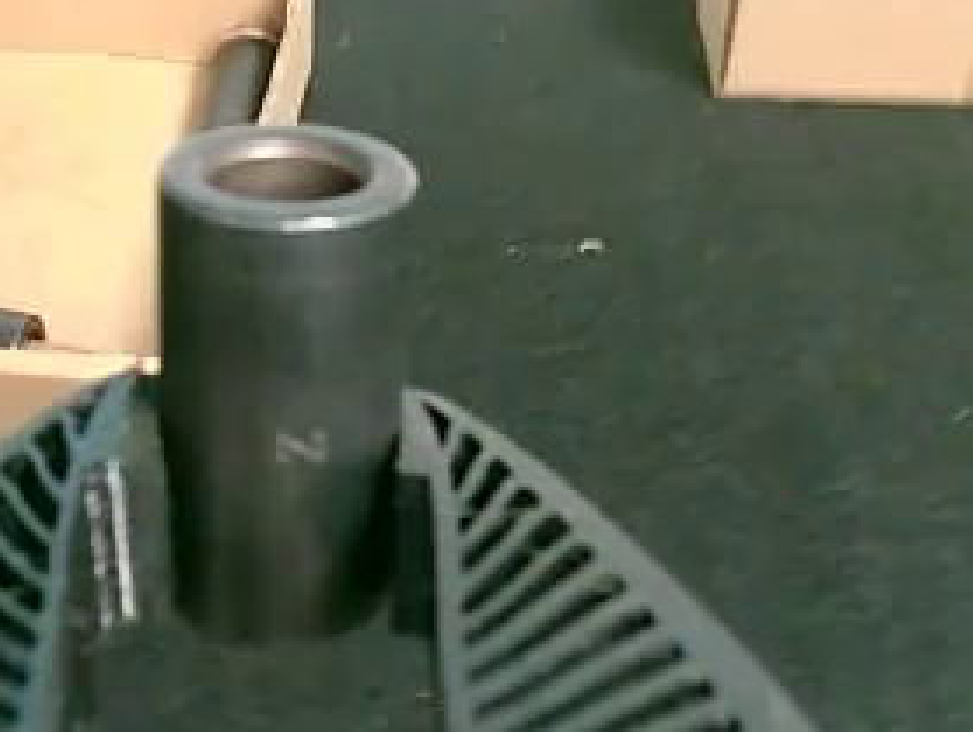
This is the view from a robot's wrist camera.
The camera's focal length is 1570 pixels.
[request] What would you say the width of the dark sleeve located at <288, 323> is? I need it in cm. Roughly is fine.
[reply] 2 cm.
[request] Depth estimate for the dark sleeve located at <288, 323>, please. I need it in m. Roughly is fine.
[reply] 0.11 m.
